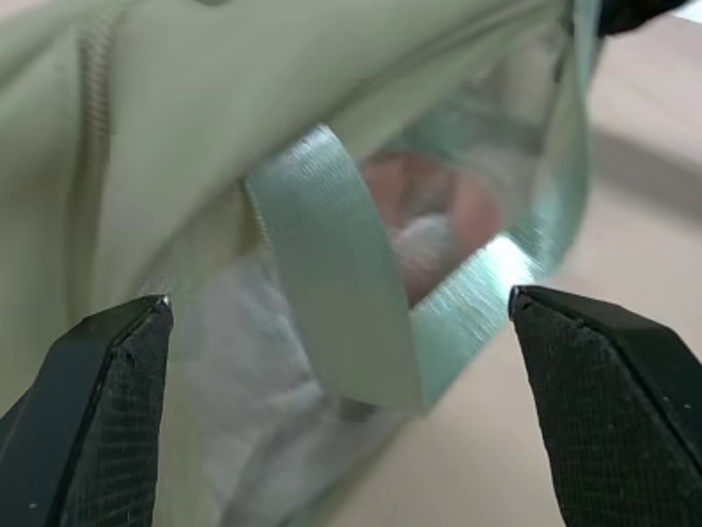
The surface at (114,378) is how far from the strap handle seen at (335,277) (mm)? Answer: 74 millimetres
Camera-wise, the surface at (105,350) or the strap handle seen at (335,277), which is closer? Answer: the surface at (105,350)
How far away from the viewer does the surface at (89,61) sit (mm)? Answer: 117 millimetres
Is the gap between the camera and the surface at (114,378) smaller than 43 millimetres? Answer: no
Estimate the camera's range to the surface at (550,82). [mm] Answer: 239 millimetres
